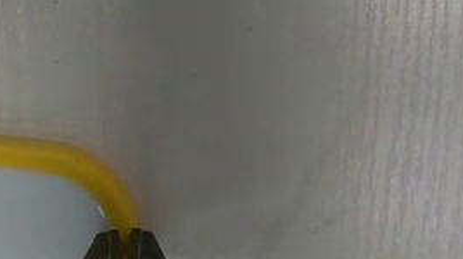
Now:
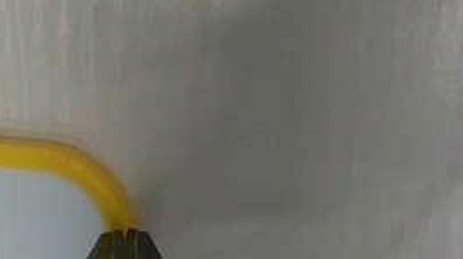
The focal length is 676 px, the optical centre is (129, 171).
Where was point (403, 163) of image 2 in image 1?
[248, 201]
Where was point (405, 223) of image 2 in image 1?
[255, 252]
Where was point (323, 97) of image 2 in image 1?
[174, 147]
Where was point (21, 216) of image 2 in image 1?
out of view
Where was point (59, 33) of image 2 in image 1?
out of view
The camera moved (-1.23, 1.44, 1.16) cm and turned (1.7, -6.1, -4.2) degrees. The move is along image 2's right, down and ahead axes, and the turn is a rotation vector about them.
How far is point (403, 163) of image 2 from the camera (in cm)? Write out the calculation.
Same point in image 1: (248, 201)
Lens distortion: small
Corrected for the turn = (248, 201) rotated by (-1.7, 6.1, 4.2) degrees = (321, 234)
Parallax in x = 321 - 403 = -82 px
Pixels from centre = 321 - 129 = 192 px
Depth = (focal length * move right - pixels from centre * move ahead) / parallax = (676 * (-1.23) - 192 * 1.16) / (-82) = (-831.48 - 222.72) / (-82) = -1054.2 / (-82) = 12.9 cm
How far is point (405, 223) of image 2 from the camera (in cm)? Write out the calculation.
Same point in image 1: (255, 252)
Lens distortion: small
Corrected for the turn = (255, 252) rotated by (-1.7, 6.1, 4.2) degrees = (325, 287)
Parallax in x = 325 - 405 = -80 px
Pixels from centre = 325 - 129 = 196 px
Depth = (focal length * move right - pixels from centre * move ahead) / parallax = (676 * (-1.23) - 196 * 1.16) / (-80) = (-831.48 - 227.36) / (-80) = -1058.84 / (-80) = 13.2 cm
